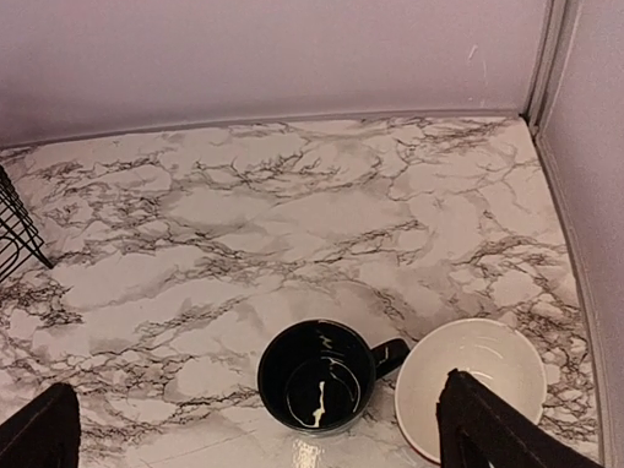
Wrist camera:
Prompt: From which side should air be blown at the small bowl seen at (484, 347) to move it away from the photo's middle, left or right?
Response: Left.

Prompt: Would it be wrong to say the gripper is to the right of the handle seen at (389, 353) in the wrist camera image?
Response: Yes.

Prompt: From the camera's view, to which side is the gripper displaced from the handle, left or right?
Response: Left.

